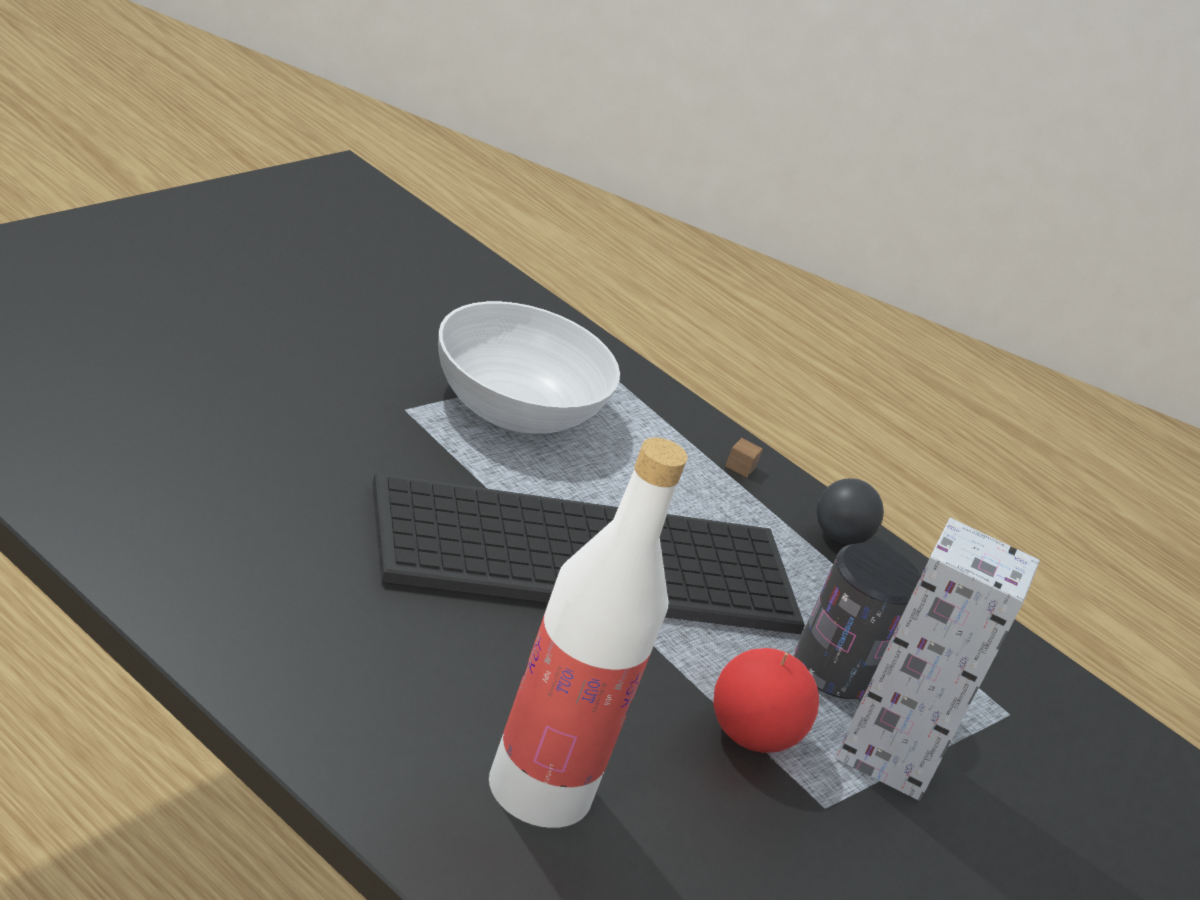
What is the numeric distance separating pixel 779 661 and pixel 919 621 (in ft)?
0.366

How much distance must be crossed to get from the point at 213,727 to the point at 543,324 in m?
0.609

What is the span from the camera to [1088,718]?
5.366ft

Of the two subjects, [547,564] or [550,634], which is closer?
[550,634]

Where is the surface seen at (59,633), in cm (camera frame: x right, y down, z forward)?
(-74.2, 25.2, 264.8)

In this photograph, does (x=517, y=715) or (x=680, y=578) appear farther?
(x=680, y=578)

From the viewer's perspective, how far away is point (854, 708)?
1555 mm

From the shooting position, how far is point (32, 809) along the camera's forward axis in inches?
93.78

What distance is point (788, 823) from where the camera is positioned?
4.663ft

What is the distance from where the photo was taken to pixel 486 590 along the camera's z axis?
1.535m

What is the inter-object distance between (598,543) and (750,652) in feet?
0.855

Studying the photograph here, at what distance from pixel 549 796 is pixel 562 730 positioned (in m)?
0.061

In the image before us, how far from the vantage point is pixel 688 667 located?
1.538m

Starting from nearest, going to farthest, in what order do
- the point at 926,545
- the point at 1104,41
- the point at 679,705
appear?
the point at 679,705, the point at 926,545, the point at 1104,41

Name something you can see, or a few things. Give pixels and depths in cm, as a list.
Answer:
- ball (850, 511): 170.9 cm
- bowl (525, 366): 181.8 cm

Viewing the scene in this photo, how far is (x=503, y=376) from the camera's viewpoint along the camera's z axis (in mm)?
1807

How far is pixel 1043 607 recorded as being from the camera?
3401mm

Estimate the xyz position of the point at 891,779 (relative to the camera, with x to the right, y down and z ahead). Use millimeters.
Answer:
(224, 254, 1484)
